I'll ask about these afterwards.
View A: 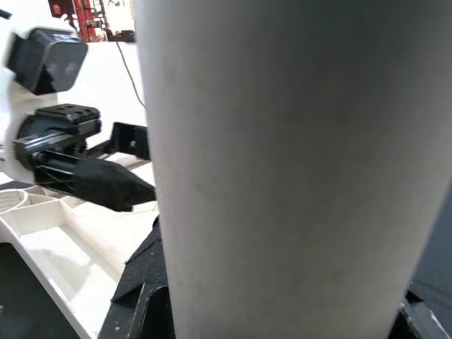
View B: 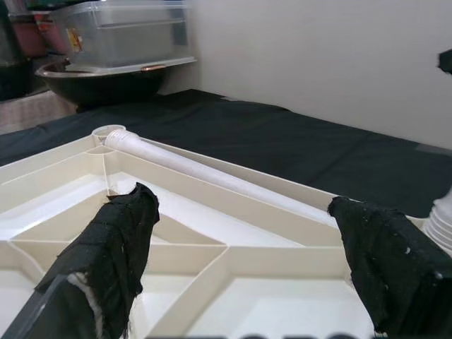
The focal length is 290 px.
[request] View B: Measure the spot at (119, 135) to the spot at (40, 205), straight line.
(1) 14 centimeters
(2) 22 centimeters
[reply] (1)
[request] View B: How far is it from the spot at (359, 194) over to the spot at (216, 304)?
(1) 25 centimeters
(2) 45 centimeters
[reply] (1)
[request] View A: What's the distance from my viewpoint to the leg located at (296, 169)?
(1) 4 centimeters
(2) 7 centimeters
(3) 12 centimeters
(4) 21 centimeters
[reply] (1)
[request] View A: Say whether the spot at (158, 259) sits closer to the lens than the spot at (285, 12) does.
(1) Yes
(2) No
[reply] (2)
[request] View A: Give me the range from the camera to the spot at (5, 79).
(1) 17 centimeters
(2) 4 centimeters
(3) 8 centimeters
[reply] (1)
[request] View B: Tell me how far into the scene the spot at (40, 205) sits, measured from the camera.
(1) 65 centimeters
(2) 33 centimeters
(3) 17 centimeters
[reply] (2)
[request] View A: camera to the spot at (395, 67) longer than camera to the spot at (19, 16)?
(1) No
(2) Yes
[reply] (1)
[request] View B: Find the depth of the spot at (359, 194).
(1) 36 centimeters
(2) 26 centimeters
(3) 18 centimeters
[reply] (1)
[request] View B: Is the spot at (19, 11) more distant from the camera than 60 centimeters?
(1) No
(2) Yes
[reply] (2)
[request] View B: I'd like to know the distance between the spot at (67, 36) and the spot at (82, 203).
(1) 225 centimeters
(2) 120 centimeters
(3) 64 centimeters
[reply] (3)
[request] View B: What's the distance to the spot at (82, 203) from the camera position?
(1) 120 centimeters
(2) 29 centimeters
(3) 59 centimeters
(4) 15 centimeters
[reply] (2)
